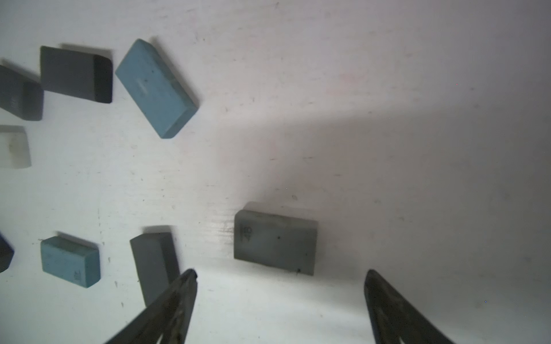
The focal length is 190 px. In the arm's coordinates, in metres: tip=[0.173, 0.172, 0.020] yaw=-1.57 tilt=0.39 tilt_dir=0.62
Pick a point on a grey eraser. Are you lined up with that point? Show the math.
Grey eraser: at (276, 241)
Where the gripper would land: (281, 272)
Offset right in the picture ≈ -0.003 m
Offset up in the picture ≈ 0.016 m
Picture right, in the arm's axes = (cos(yaw), sin(yaw)) = (cos(-1.57), sin(-1.57)) = (0.001, -1.000)
Picture up, in the arm's axes = (-sin(yaw), cos(yaw)) = (1.000, 0.001)
Move = offset right × picture right + offset up × picture up = -0.003 × (0.001, -1.000) + 0.016 × (1.000, 0.001) = (0.016, 0.003) m
New position = tip + move = (0.173, 0.172) + (0.016, 0.003) = (0.189, 0.175) m
Distance to move = √(0.016² + 0.003²) = 0.016 m
Lined up (within 0.02 m)? 0.016 < 0.02, so yes
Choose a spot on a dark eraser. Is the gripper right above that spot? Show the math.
Dark eraser: at (154, 261)
Where the gripper would land: (281, 272)
Offset right in the picture ≈ -0.081 m
Offset up in the picture ≈ -0.007 m (as if seen from straight overhead; perspective puts the point's pixel above the landing spot)
Picture right, in the arm's axes = (cos(yaw), sin(yaw)) = (cos(-1.57), sin(-1.57)) = (0.001, -1.000)
Picture up, in the arm's axes = (-sin(yaw), cos(yaw)) = (1.000, 0.001)
Move = offset right × picture right + offset up × picture up = -0.081 × (0.001, -1.000) + (-0.007) × (1.000, 0.001) = (-0.007, 0.081) m
New position = tip + move = (0.173, 0.172) + (-0.007, 0.081) = (0.166, 0.253) m
Distance to move = √((-0.007)² + 0.081²) = 0.081 m
Lined up (within 0.02 m)? 0.081 ≥ 0.02, so no
